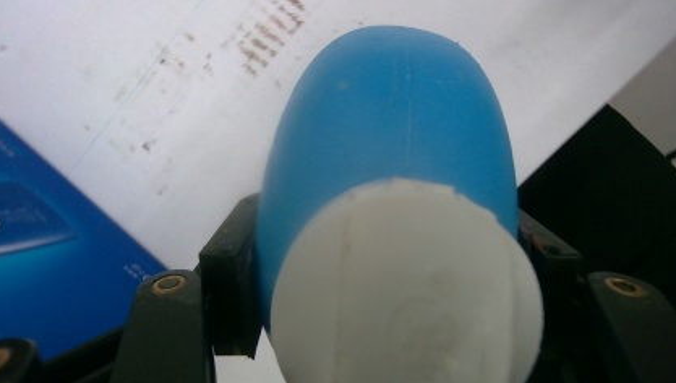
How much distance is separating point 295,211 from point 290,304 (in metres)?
0.020

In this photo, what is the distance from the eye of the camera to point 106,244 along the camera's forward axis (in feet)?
0.926

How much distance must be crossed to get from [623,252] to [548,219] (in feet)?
0.286

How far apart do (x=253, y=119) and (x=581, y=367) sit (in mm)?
279

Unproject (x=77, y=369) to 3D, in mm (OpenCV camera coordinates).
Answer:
(-47, 32, 62)

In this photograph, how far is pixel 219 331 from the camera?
0.078m

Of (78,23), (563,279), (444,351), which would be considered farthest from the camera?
(78,23)

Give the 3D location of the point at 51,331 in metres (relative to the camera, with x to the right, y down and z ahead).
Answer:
(-0.168, 0.082, 0.202)

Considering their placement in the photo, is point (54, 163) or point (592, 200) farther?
point (592, 200)

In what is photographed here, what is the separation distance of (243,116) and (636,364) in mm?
292

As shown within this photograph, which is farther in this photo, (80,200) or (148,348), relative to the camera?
(80,200)

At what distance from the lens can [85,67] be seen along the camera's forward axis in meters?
0.299

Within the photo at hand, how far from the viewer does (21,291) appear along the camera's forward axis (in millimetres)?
207

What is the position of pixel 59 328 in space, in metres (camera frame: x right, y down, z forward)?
(-0.166, 0.082, 0.206)

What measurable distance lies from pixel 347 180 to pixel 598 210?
41.6cm

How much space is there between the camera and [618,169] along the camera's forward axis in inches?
14.66

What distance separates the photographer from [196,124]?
30.3 centimetres

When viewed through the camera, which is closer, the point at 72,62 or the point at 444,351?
the point at 444,351

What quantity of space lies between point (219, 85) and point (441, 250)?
28.5 cm

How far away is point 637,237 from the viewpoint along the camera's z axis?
37.6 cm

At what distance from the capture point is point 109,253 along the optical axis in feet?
0.909

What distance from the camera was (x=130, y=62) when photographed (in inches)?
11.70

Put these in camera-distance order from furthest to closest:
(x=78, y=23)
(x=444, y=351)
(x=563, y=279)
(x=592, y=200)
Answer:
(x=592, y=200), (x=78, y=23), (x=563, y=279), (x=444, y=351)
